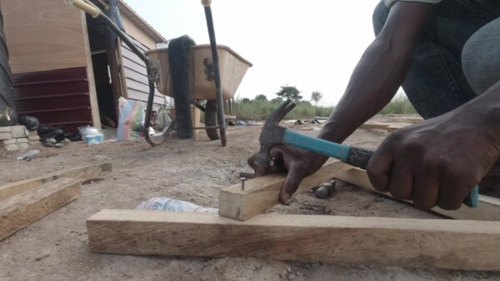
The physical length of the teal hammer handle seen at x=350, y=156 comes to roughly 31.3cm.
A grasp on the wooden plank seen at x=269, y=192 requires a jaw opening of about 5.3cm.
Measured end to end, the hammer seen at x=318, y=146 is approximately 36.3cm.
